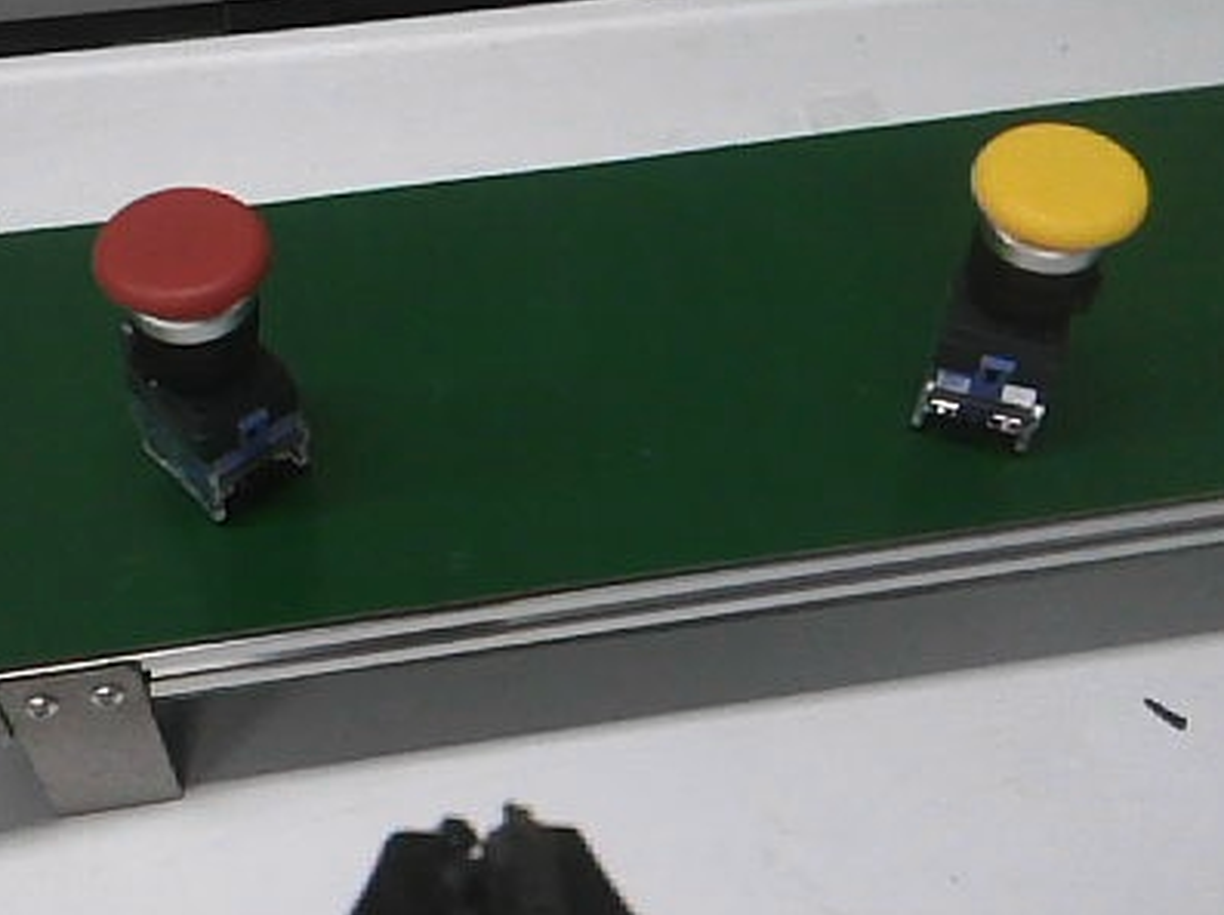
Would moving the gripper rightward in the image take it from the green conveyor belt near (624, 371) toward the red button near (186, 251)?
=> No
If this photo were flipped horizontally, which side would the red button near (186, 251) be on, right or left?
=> Right
